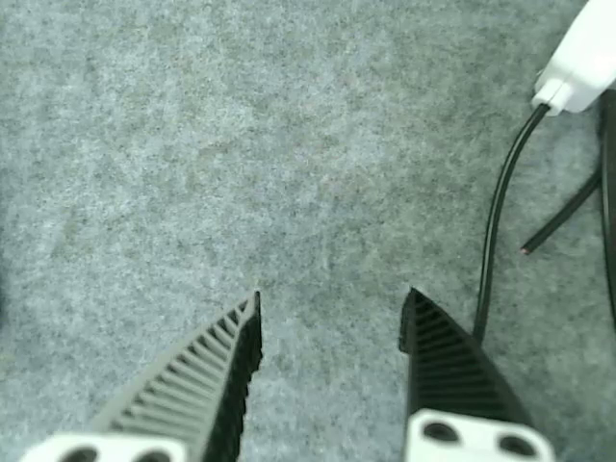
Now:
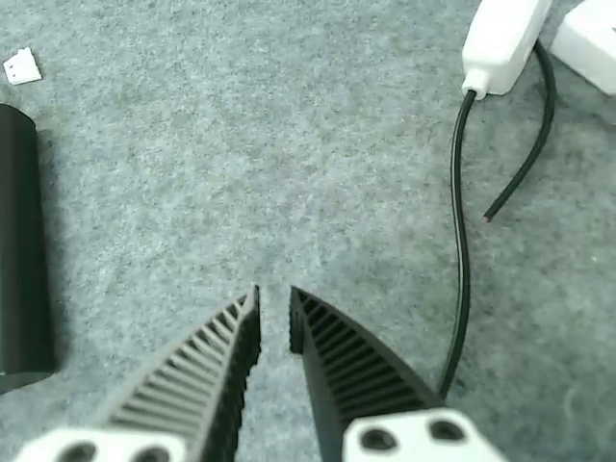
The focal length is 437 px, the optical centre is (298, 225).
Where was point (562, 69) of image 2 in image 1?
out of view
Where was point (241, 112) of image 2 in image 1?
[248, 41]
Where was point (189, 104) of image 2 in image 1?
[176, 10]
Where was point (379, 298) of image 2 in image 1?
[388, 317]
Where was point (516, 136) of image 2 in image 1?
[579, 153]
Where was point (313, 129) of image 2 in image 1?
[339, 87]
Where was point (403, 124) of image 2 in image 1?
[452, 106]
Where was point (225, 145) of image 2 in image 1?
[223, 86]
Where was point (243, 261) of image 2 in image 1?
[232, 245]
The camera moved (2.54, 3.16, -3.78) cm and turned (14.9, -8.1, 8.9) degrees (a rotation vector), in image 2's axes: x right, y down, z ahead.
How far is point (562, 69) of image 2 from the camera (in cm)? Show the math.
In image 1: out of view, so can't triangulate
Depth: about 17.5 cm
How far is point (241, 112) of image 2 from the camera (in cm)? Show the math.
In image 1: (248, 41)
Lens distortion: small
Without the rotation = (248, 41) rotated by (-14.9, 8.1, -8.9) degrees = (294, 169)
Parallax in y = 169 - 112 = 57 px
Pixels from centre = 169 - 225 = -56 px
Depth = (focal length * move down - pixels from centre * move ahead) / parallax = (437 * 3.16 - (-56) * (-3.78)) / 57 = (1380.92 - 211.68) / 57 = 1169.24 / 57 = 20.5 cm
